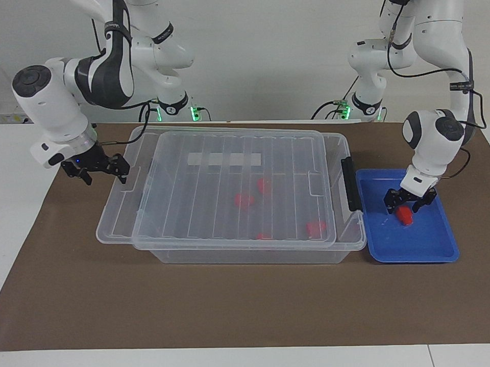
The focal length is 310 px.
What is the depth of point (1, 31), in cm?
152.3
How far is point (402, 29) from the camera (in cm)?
100.2
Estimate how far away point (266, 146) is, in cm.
94.6
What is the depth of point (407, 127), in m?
0.852
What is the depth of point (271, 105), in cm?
197.0
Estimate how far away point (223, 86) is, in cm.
184.6
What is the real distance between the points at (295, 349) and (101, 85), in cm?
74.6
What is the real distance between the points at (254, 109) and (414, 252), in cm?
136.8
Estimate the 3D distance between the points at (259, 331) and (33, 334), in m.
0.568
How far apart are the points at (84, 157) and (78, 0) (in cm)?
34.2
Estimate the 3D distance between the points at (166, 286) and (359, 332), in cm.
53.0
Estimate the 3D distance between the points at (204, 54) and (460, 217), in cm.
142.0
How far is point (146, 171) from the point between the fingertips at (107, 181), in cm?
10.5
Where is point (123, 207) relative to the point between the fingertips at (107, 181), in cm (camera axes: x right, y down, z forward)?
7.0, 6.6, -5.4
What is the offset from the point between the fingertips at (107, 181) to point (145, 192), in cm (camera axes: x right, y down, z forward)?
11.1, 2.9, -1.6
